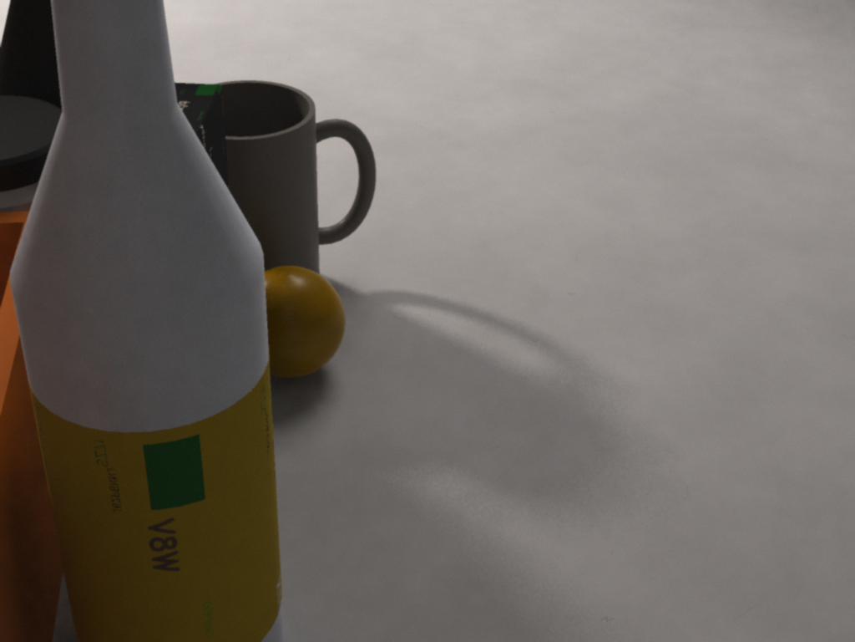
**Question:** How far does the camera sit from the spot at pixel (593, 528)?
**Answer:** Around 56.5 cm.

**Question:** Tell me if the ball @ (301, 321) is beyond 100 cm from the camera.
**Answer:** No.

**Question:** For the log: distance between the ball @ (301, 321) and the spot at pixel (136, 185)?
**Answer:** Roughly 27.0 cm.

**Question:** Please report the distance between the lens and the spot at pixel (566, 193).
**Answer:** 82.6 cm, roughly.

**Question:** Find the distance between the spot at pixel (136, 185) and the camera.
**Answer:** I'd say 35.0 cm.

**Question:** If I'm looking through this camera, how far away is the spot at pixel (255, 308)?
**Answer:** The camera is 38.6 cm from the spot at pixel (255, 308).

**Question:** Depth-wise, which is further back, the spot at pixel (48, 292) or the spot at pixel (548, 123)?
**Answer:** That's the spot at pixel (548, 123).

